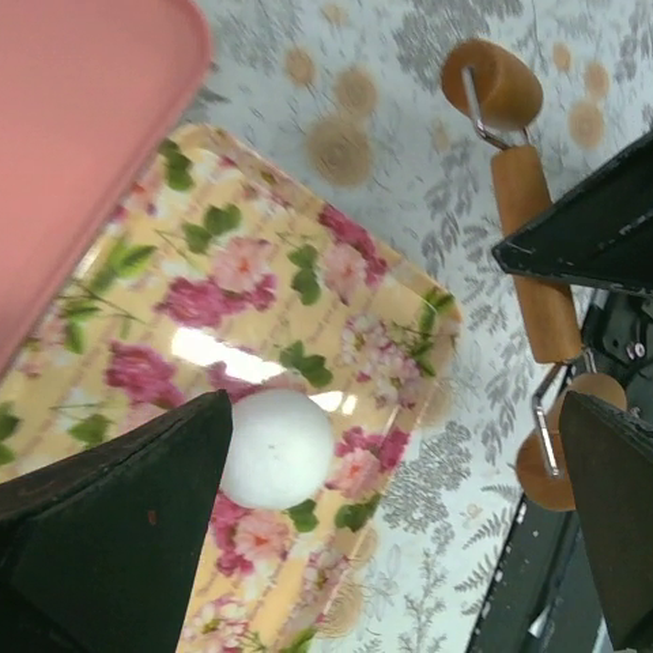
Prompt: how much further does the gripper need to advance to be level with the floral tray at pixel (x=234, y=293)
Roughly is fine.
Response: 15 centimetres.

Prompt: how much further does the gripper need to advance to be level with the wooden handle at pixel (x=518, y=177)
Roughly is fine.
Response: 12 centimetres.

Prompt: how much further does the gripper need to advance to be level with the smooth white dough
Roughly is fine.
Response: 7 centimetres.

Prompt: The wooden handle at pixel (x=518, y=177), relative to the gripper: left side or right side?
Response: Right.

